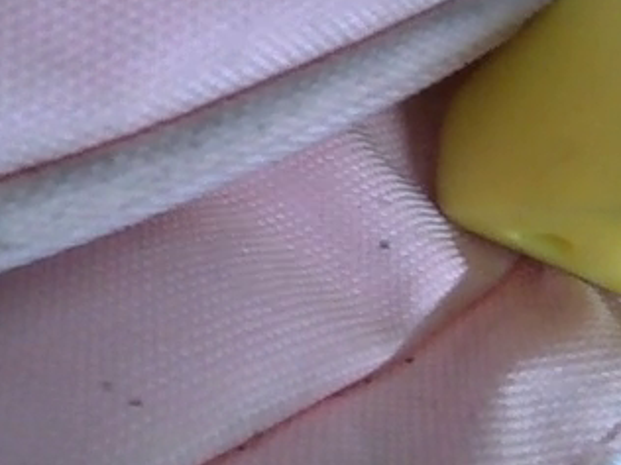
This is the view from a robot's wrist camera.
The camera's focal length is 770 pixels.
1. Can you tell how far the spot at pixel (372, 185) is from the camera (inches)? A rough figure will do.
approx. 3 inches
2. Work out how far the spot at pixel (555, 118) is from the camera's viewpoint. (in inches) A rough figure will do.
approx. 3 inches
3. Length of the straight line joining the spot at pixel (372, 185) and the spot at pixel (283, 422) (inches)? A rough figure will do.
approx. 1 inch
